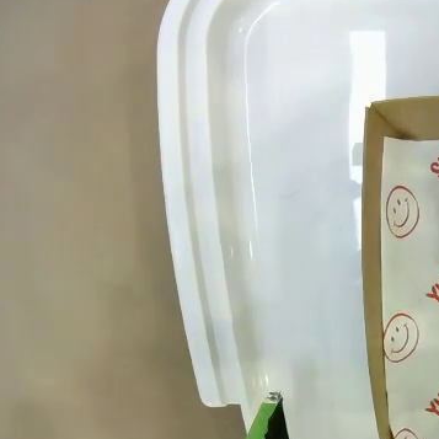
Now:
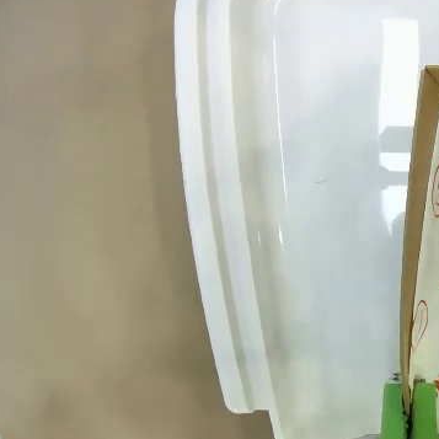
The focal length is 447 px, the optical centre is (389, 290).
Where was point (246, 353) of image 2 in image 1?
[220, 353]
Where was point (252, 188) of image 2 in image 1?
[226, 201]
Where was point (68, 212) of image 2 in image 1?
[52, 223]
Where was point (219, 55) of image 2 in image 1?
[197, 80]
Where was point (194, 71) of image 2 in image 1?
[175, 94]
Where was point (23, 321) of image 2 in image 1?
[7, 328]
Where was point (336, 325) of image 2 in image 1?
[302, 326]
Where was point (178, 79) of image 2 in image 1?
[160, 101]
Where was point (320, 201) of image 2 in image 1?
[287, 212]
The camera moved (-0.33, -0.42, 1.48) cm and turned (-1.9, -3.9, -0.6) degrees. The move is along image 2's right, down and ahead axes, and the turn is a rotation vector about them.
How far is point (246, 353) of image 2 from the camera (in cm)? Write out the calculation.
Same point in image 1: (220, 353)
Lens distortion: too large to triangulate
Estimated depth ≈ 14.7 cm
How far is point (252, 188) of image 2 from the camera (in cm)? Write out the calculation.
Same point in image 1: (226, 201)
Lens distortion: too large to triangulate
Estimated depth ≈ 13.6 cm
